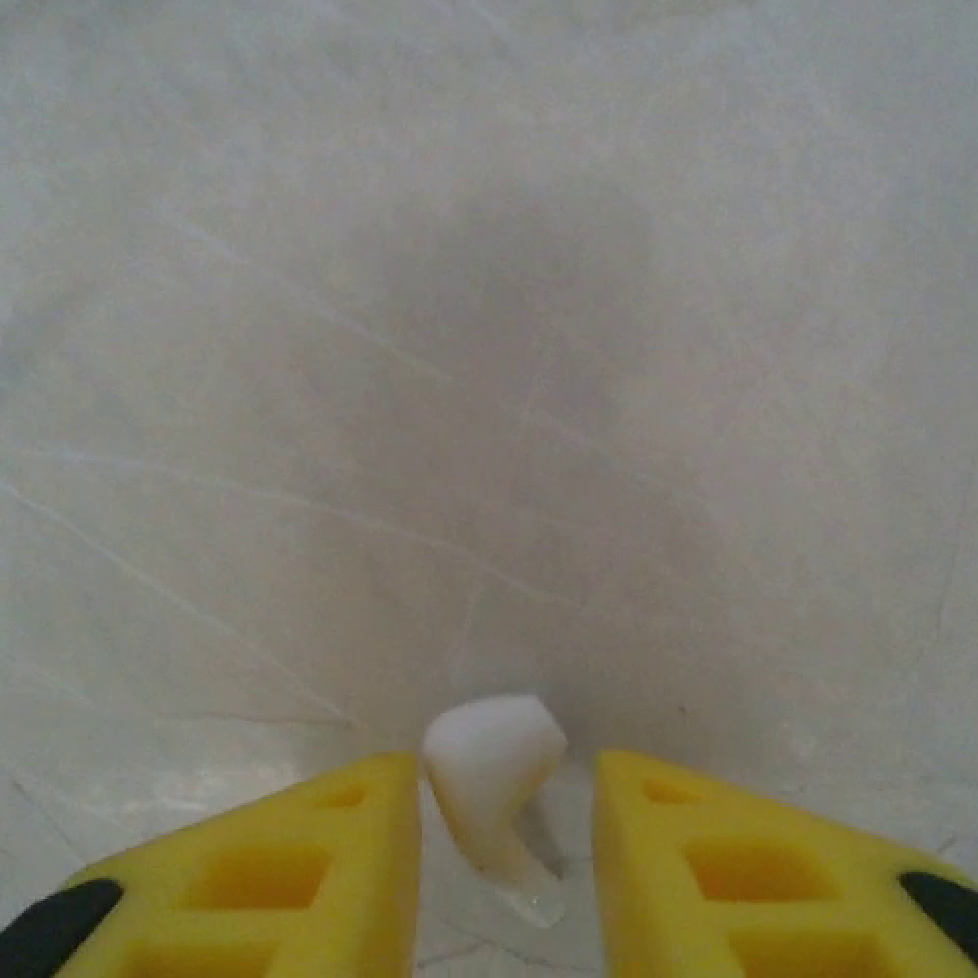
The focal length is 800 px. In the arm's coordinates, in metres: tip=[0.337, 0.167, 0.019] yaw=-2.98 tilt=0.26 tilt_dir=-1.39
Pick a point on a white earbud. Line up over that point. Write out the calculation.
White earbud: pixel (496, 795)
Going straight down, the gripper lands at: (504, 783)
Gap right in the picture ≈ -0.001 m
Gap up in the picture ≈ -0.002 m
Picture right, in the arm's axes = (cos(yaw), sin(yaw)) = (cos(-2.98), sin(-2.98)) = (-0.987, -0.161)
Picture up, in the arm's axes = (-sin(yaw), cos(yaw)) = (0.161, -0.987)
Move = gap right · picture right + gap up · picture up = -0.001 · (-0.987, -0.161) + (-0.002) · (0.161, -0.987) = (0.001, 0.002) m
Target = tip + move = (0.337, 0.167) + (0.001, 0.002) = (0.338, 0.169) m
Distance to move = √(0.001² + 0.002²) = 0.002 m
Lined up before the move (within 0.02 m)? 0.002 < 0.02, so yes
